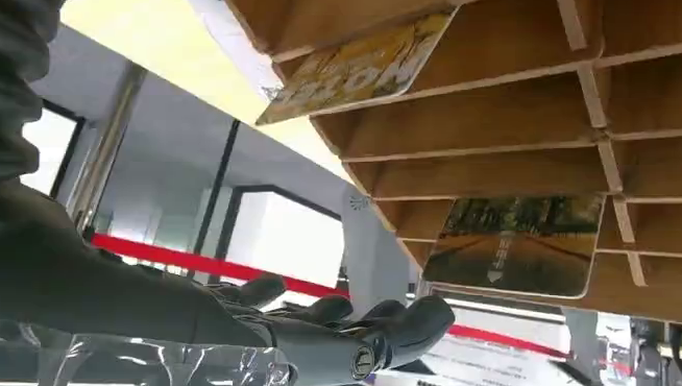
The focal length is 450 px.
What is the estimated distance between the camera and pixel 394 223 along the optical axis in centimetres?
21.8

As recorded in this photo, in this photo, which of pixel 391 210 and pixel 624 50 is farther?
pixel 391 210

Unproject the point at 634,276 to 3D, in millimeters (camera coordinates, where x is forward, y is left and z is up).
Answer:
(165, -109, -31)

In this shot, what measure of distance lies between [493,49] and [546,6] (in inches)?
0.72

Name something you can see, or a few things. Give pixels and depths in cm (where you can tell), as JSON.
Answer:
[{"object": "yellow card", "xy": [359, 70], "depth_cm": 12.4}, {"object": "rack", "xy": [525, 137], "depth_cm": 14.3}, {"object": "road-picture card", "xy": [518, 245]}]

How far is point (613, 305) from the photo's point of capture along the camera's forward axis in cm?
17.6

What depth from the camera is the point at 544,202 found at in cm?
15.7

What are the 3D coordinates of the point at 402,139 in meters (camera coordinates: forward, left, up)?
(0.177, -0.024, 0.021)

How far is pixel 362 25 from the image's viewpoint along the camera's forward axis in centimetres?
13.8

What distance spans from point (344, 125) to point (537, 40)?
0.288ft

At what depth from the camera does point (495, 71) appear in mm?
127

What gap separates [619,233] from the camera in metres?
0.159

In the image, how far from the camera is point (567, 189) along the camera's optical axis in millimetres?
153

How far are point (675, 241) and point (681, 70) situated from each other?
5.8cm

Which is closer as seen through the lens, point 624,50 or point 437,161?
point 624,50

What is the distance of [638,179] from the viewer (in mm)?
139

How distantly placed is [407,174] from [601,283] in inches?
3.57
